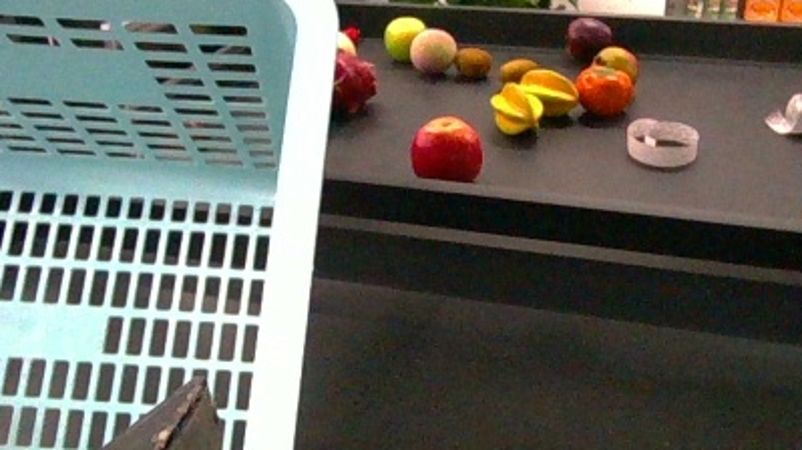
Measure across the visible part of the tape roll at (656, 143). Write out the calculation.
Actual size ≈ 9.5 cm
Edges: (628, 143), (698, 143)
Size in pixels = 698 - 628 = 70 px
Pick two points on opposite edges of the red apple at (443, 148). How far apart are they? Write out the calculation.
Actual size ≈ 9.0 cm
Edges: (411, 148), (481, 148)
Size in pixels = 481 - 411 = 70 px
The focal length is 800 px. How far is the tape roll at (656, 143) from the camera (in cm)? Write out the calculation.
Distance = focal length * actual size / size in pixels = 800 * 9.5 / 70 = 108.6 cm
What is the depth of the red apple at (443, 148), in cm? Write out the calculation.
Distance = focal length * actual size / size in pixels = 800 * 9.0 / 70 = 102.9 cm
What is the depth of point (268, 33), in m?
0.339
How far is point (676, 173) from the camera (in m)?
1.066
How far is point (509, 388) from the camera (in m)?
0.709
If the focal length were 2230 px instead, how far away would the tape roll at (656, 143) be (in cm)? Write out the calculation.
Distance = focal length * actual size / size in pixels = 2230 * 9.5 / 70 = 302.6 cm
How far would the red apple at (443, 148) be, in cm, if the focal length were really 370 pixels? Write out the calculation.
Distance = focal length * actual size / size in pixels = 370 * 9.0 / 70 = 47.6 cm
